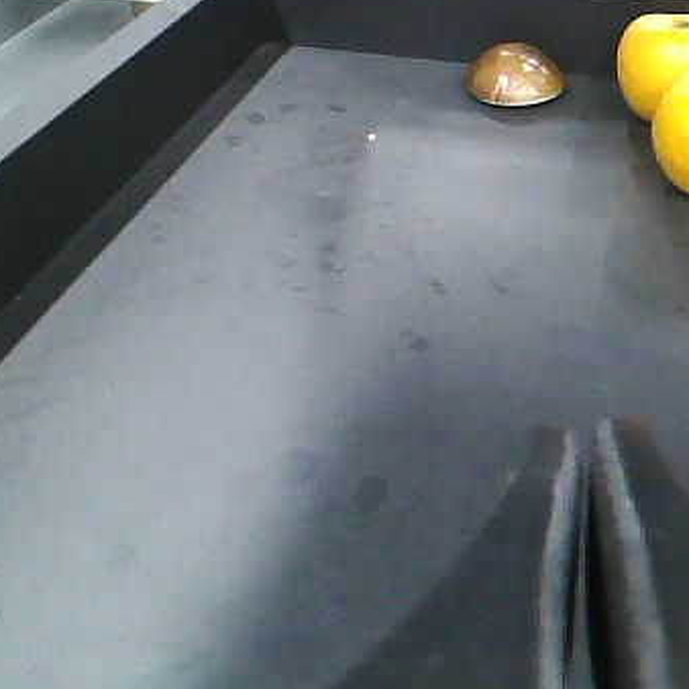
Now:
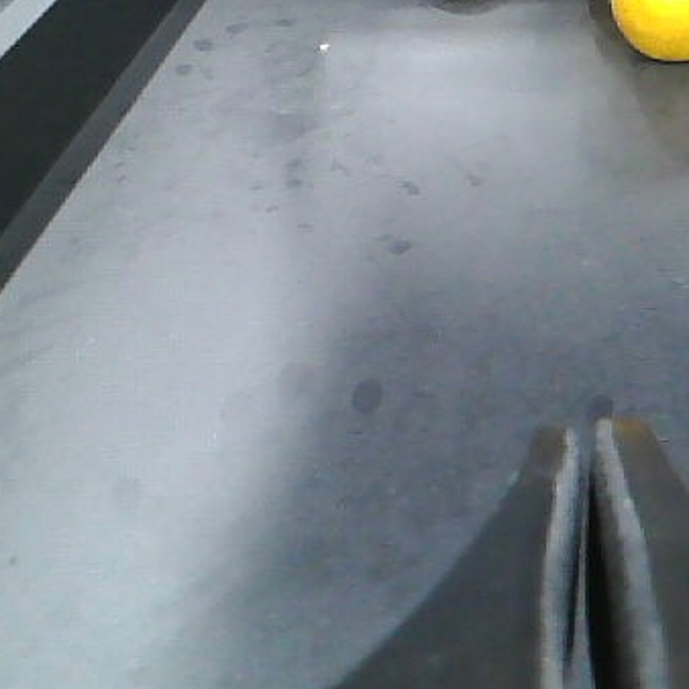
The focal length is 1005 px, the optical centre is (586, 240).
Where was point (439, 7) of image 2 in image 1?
[486, 114]
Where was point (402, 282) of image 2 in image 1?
[419, 381]
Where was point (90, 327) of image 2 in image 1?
[108, 383]
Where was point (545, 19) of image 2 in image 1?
[585, 140]
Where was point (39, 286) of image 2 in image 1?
[64, 335]
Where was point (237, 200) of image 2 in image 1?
[268, 276]
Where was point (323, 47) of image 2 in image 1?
[370, 137]
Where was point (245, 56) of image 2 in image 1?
[294, 135]
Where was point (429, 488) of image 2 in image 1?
[421, 597]
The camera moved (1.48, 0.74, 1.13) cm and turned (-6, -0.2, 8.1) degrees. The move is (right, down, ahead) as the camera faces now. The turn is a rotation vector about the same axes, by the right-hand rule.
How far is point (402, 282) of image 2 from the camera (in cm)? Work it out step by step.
Match in image 1: (419, 381)
Lens distortion: small
Without the rotation = (419, 381) rotated by (6, 0.2, -8.1) degrees = (438, 297)
Disparity in x = 438 - 402 = 36 px
Pixels from centre = 438 - 586 = -148 px
Depth = (focal length × move right - pixels from centre × move ahead) / disparity = (1005 × 1.48 - (-148) × 1.13) / 36 = (1487.4 - (-167.24)) / 36 = 1654.64 / 36 = 46.0 cm
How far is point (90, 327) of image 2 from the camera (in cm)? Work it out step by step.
Match in image 1: (108, 383)
Lens distortion: small
Without the rotation = (108, 383) rotated by (6, 0.2, -8.1) degrees = (135, 342)
Disparity in x = 135 - 90 = 45 px
Pixels from centre = 135 - 586 = -451 px
Depth = (focal length × move right - pixels from centre × move ahead) / disparity = (1005 × 1.48 - (-451) × 1.13) / 45 = (1487.4 - (-509.63)) / 45 = 1997.03 / 45 = 44.4 cm
